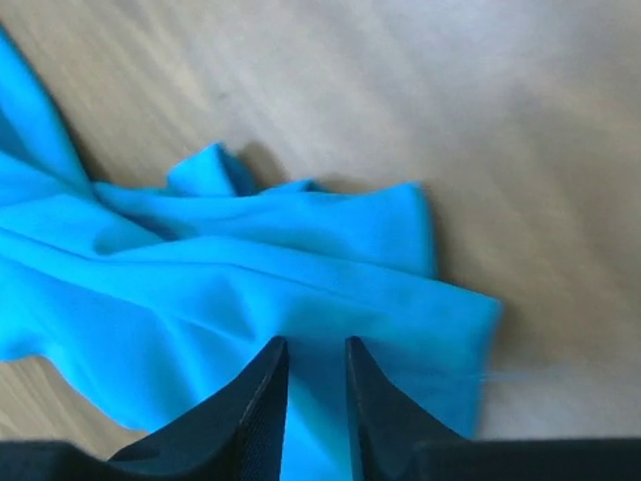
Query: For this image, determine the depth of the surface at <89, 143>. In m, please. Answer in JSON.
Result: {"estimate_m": 0.209}
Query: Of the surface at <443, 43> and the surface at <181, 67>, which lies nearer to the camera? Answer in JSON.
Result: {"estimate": "surface at <443, 43>"}
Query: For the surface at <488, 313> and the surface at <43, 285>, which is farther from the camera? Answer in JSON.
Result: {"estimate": "surface at <43, 285>"}
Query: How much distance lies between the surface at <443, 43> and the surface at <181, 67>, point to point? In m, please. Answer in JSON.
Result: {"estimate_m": 0.087}
